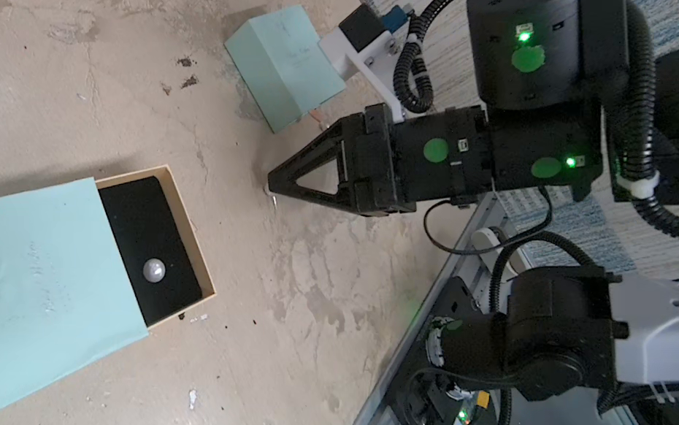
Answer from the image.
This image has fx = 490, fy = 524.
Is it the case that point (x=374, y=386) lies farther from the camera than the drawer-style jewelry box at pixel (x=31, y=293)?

Yes

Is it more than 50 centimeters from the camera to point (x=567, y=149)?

No

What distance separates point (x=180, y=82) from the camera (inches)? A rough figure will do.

Approx. 15 inches

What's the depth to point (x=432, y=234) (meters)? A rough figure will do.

Approx. 0.60 meters

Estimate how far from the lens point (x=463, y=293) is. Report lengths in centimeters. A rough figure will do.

Approx. 60 centimeters

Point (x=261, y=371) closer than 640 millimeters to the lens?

Yes

